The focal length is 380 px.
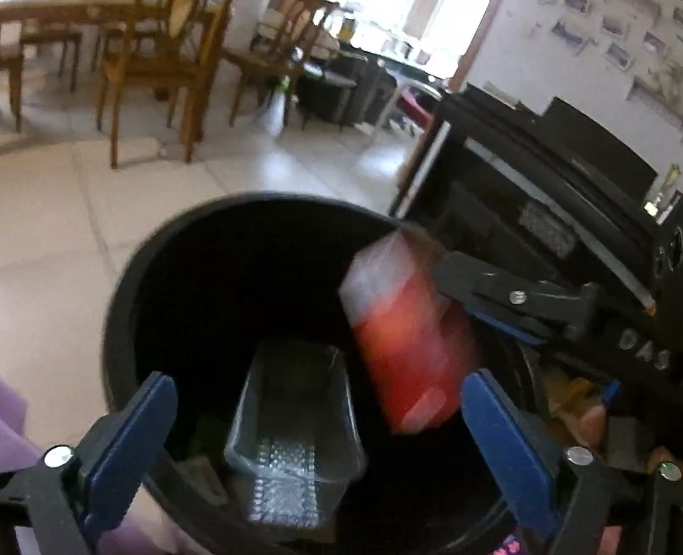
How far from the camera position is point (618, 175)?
1.297 metres

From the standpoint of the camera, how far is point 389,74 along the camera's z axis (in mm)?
2815

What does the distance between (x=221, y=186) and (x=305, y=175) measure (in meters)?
0.554

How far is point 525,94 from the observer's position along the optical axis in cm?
168.7

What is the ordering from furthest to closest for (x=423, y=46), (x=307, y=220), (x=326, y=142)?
1. (x=423, y=46)
2. (x=326, y=142)
3. (x=307, y=220)

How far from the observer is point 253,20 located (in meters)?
2.592

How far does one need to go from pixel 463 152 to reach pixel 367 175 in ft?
2.555

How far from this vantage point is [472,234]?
134.2cm

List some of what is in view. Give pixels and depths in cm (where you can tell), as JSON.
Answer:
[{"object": "wooden dining table", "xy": [69, 4], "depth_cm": 94.6}, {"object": "black piano", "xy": [556, 162], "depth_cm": 130.1}, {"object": "round black bin", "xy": [118, 309], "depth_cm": 15.7}, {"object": "clear plastic tray", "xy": [294, 430]}, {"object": "red packet", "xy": [405, 332]}]

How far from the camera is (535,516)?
0.210ft

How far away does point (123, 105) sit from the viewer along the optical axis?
1.911m

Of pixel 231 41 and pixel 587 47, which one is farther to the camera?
pixel 231 41

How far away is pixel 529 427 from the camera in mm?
82

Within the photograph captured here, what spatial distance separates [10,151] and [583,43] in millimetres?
2966

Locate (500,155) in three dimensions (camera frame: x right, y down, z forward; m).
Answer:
(0.645, -0.489, 1.375)

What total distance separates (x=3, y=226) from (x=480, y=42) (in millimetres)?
2473

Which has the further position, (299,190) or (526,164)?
(299,190)

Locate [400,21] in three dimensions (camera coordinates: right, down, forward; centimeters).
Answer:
(74.0, -297.3, 364.7)
